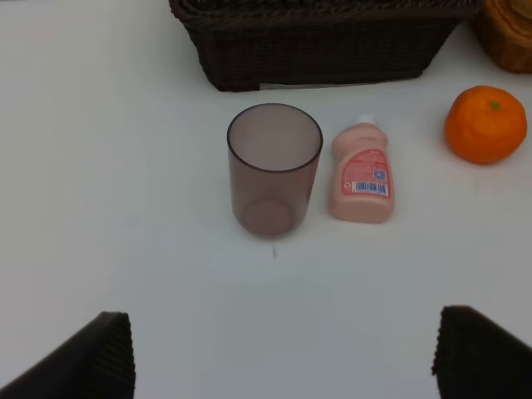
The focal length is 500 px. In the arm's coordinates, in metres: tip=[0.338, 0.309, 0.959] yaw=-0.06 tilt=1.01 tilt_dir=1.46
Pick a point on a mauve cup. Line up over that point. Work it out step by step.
Mauve cup: pixel (274, 139)
Where the gripper would land: below the image
Gap right in the image ≈ 0.015 m
Gap up in the image ≈ 0.206 m
Image right, in the arm's axes = (cos(yaw), sin(yaw)) = (cos(-0.06), sin(-0.06)) = (0.998, -0.060)
Image up, in the arm's axes = (-sin(yaw), cos(yaw)) = (0.060, 0.998)
Move = gap right × image right + gap up × image up = 0.015 × (0.998, -0.060) + 0.206 × (0.060, 0.998) = (0.027, 0.205) m
Target = tip + move = (0.338, 0.309) + (0.027, 0.205) = (0.365, 0.514) m
Length of the move = √(0.027² + 0.205²) = 0.207 m
Lined up to begin with (within 0.02 m)? 0.207 ≥ 0.02, so no
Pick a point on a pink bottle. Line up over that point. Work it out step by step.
Pink bottle: pixel (362, 197)
Where the gripper would land: below the image
Gap right in the image ≈ 0.093 m
Gap up in the image ≈ 0.192 m
Image right, in the arm's axes = (cos(yaw), sin(yaw)) = (cos(-0.06), sin(-0.06)) = (0.998, -0.060)
Image up, in the arm's axes = (-sin(yaw), cos(yaw)) = (0.060, 0.998)
Move = gap right × image right + gap up × image up = 0.093 × (0.998, -0.060) + 0.192 × (0.060, 0.998) = (0.104, 0.186) m
Target = tip + move = (0.338, 0.309) + (0.104, 0.186) = (0.442, 0.495) m
Length of the move = √(0.104² + 0.186²) = 0.213 m
Lined up to begin with (within 0.02 m)? 0.213 ≥ 0.02, so no
